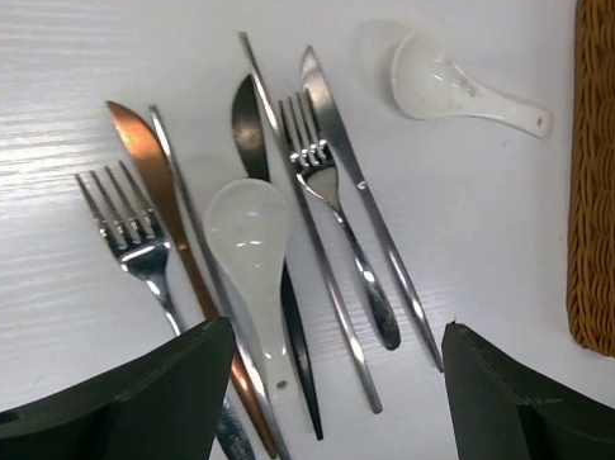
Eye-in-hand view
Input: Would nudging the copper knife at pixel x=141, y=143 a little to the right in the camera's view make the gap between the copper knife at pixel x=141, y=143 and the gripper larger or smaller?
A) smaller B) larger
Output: A
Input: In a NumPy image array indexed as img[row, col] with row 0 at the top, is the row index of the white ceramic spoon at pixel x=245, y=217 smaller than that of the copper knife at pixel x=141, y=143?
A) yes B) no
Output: B
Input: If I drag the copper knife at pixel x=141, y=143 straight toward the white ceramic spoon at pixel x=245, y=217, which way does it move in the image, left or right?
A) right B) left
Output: A
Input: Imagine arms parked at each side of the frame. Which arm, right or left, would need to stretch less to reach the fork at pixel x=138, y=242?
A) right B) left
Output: B
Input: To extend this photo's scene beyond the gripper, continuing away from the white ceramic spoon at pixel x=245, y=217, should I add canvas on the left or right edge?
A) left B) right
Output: B
